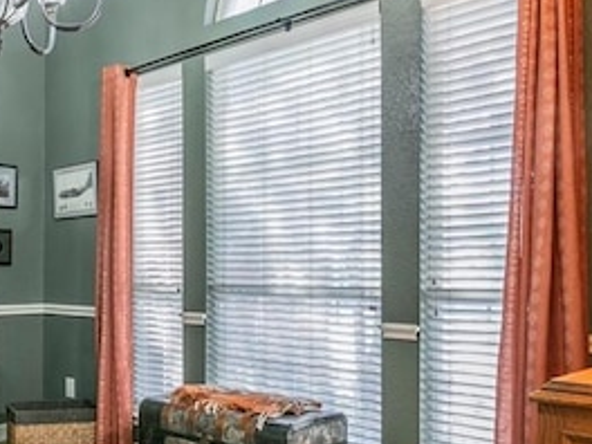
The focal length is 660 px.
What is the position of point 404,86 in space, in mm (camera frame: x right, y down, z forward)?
(443, -593, 3202)

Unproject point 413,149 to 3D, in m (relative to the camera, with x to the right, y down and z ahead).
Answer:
(0.48, -0.31, 3.16)

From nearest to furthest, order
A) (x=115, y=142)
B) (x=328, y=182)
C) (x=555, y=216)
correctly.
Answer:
(x=555, y=216) → (x=328, y=182) → (x=115, y=142)

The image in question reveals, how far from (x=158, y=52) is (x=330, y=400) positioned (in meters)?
2.31

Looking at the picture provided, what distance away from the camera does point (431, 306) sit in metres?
3.12

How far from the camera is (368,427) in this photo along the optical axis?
326 cm

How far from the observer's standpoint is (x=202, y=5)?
12.9 feet

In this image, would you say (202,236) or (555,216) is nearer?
(555,216)

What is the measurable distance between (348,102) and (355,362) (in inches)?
49.3

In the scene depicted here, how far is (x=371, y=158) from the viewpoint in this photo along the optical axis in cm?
332

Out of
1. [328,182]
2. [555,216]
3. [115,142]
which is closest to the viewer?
[555,216]

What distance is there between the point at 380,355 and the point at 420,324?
10.7 inches

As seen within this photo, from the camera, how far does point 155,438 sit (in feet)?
10.1

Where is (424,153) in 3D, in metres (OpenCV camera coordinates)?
(0.53, -0.29, 3.17)

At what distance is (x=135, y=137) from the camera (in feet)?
13.7

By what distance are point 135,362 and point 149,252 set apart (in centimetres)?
72

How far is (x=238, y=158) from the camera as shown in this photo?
3.76 metres

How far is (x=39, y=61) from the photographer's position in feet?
15.6

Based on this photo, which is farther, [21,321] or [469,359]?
[21,321]

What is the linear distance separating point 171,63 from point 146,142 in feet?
1.73

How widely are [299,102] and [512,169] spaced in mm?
1150

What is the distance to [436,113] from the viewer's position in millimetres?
3167

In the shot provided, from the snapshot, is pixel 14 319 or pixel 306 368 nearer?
pixel 306 368
